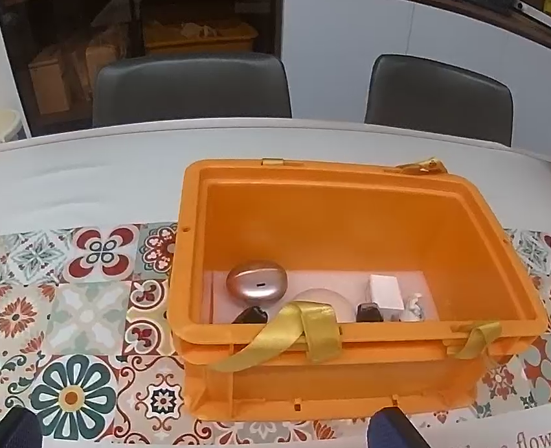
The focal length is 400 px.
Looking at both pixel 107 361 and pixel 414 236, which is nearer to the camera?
pixel 107 361

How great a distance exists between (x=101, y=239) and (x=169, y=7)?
1.233 m

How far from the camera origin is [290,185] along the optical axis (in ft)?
1.217

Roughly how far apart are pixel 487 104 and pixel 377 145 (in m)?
0.344

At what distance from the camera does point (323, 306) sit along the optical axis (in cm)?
23.0

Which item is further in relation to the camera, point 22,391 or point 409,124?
point 409,124

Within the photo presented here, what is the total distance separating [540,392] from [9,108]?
6.197 ft

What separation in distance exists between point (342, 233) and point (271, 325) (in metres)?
0.205

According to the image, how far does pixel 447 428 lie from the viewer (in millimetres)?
333

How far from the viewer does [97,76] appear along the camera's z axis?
2.247 ft

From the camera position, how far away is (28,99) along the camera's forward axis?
1130 millimetres

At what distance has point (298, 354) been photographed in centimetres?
24.7

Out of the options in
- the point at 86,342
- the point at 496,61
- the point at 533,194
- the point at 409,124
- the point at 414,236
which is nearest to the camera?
the point at 86,342

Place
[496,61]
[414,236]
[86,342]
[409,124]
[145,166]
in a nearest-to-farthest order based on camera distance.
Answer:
[86,342] < [414,236] < [145,166] < [409,124] < [496,61]

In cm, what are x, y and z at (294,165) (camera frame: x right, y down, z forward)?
(1.8, -5.5, 37.1)

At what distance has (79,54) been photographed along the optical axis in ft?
3.826

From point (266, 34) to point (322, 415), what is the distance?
1204 mm

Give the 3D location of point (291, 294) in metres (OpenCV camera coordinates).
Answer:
(0.018, 0.075, 0.423)

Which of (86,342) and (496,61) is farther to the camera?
(496,61)

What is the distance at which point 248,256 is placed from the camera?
0.426m

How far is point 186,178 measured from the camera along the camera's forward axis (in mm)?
342

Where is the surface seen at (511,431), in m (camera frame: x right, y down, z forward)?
(0.267, 0.200, 0.332)

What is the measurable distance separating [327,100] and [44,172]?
87.6 centimetres
